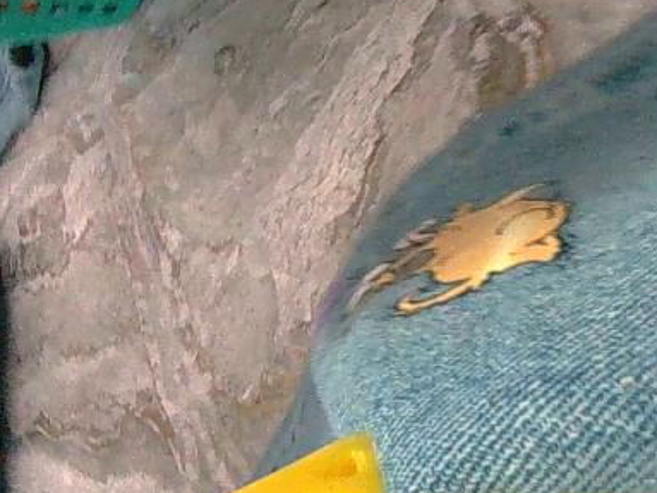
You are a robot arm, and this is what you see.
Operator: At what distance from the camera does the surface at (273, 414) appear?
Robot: 29.5 cm
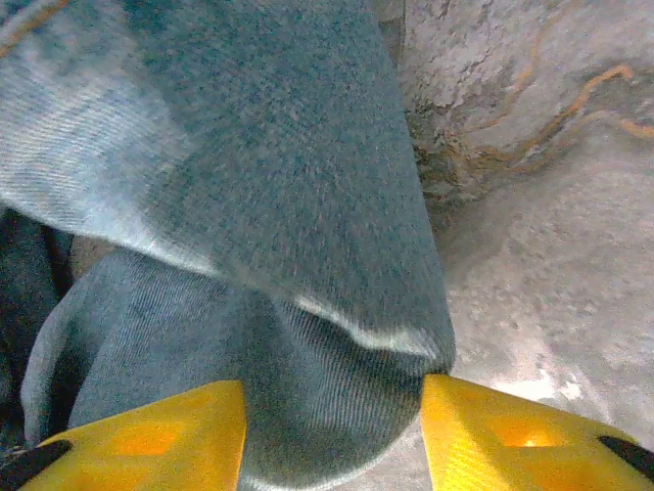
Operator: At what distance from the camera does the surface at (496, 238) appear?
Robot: 11.5 cm
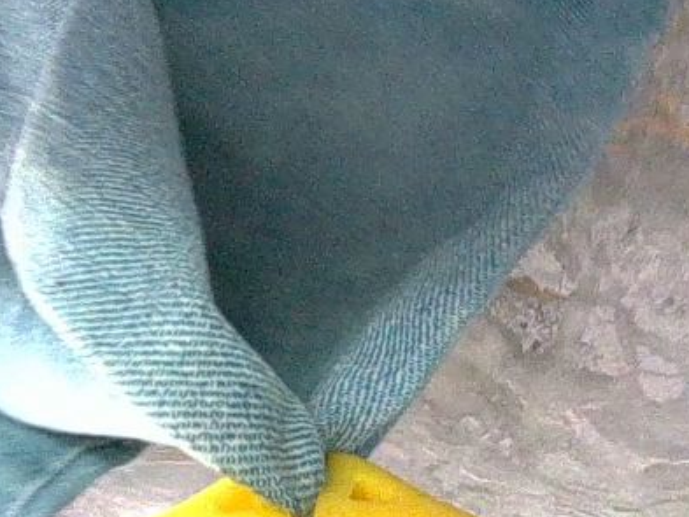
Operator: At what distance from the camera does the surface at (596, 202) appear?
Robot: 20.4 cm
